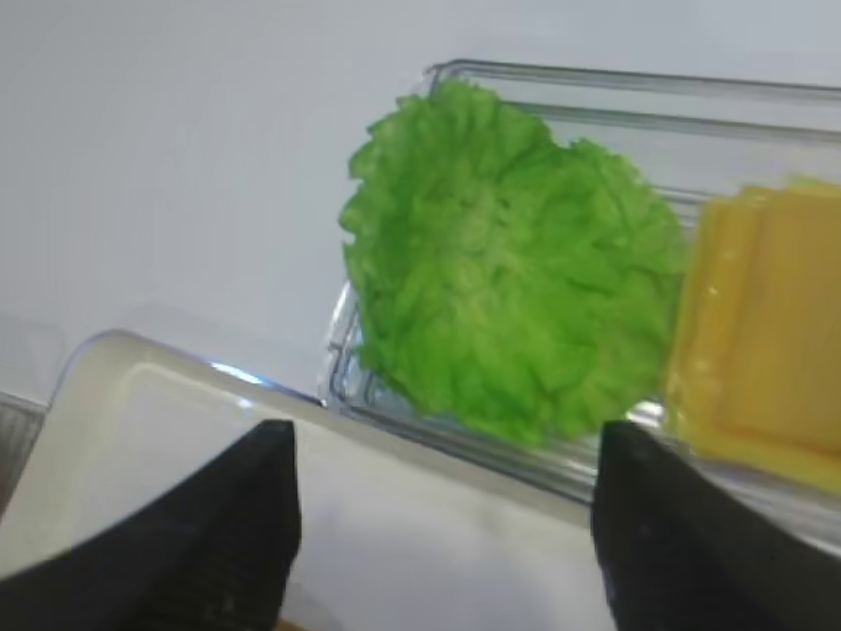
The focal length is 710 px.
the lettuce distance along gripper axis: 149 millimetres
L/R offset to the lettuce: right 26 millimetres
